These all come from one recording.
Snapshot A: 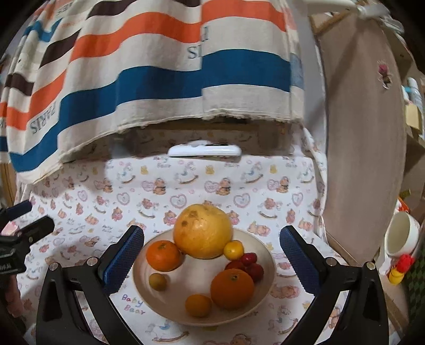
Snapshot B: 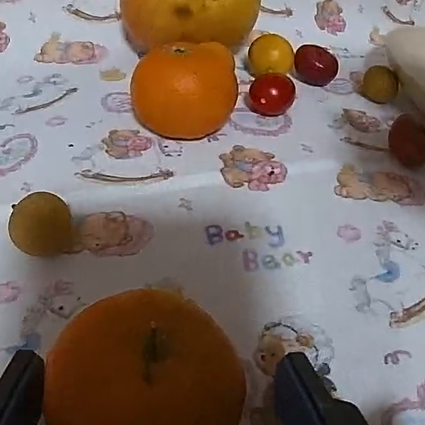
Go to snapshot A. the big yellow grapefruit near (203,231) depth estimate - 0.206 metres
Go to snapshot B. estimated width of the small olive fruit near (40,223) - 0.023 metres
